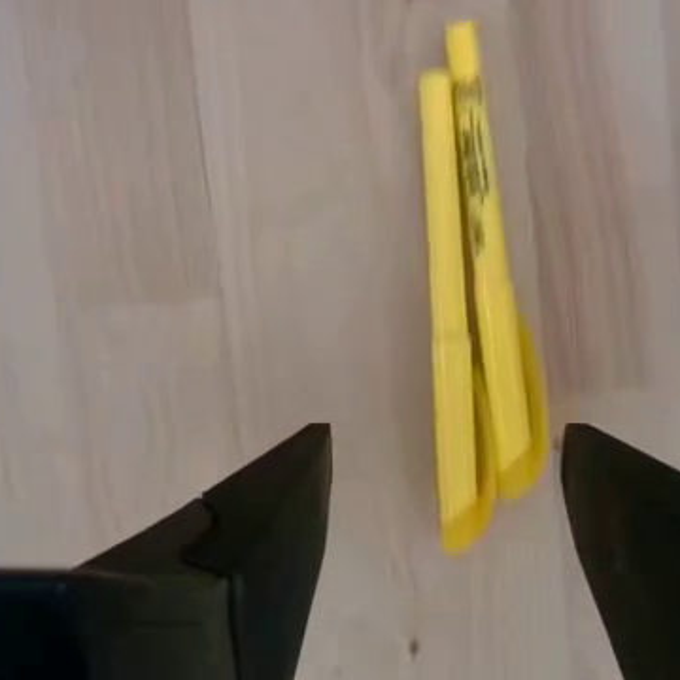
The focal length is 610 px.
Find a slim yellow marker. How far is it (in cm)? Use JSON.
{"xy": [467, 492], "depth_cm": 17.8}
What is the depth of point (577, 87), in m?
0.19
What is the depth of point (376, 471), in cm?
19.2
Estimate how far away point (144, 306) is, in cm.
18.3
